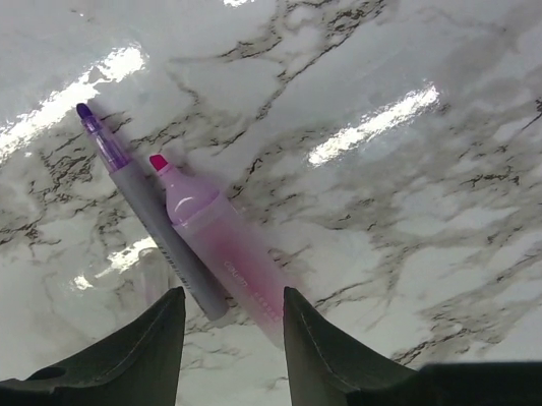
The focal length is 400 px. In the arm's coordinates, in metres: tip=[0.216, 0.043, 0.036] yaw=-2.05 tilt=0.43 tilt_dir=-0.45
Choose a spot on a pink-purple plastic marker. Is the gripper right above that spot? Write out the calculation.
Pink-purple plastic marker: pixel (204, 219)
Spot straight below the gripper: (235, 278)
Gap right in the image ≈ -0.010 m
Gap up in the image ≈ 0.026 m
Image right, in the arm's axes = (cos(yaw), sin(yaw)) = (cos(-2.05), sin(-2.05)) = (-0.461, -0.887)
Image up, in the arm's axes = (-sin(yaw), cos(yaw)) = (0.887, -0.461)
Move = gap right * image right + gap up * image up = -0.010 * (-0.461, -0.887) + 0.026 * (0.887, -0.461) = (0.028, -0.003) m
Target = tip + move = (0.216, 0.043) + (0.028, -0.003) = (0.244, 0.040) m
Length of the move = sqrt(0.028^2 + (-0.003)^2) = 0.028 m
Lined up (within 0.02 m)? 0.028 >= 0.02, so no
